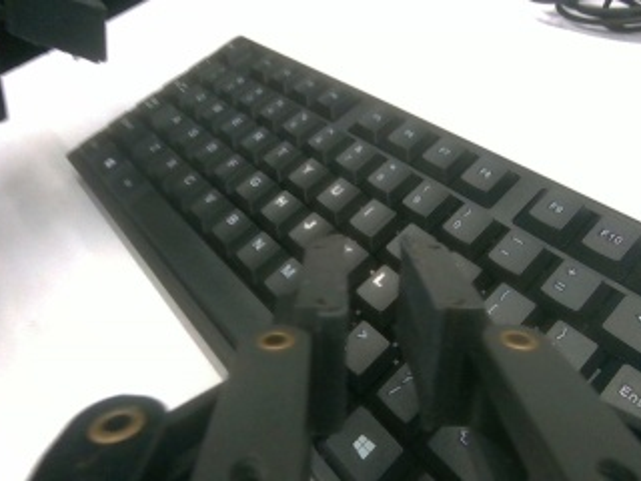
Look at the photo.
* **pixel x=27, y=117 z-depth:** 313 millimetres
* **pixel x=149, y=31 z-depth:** 354 millimetres
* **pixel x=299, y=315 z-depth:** 75 millimetres
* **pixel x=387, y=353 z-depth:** 131 millimetres
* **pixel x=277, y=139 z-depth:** 202 millimetres
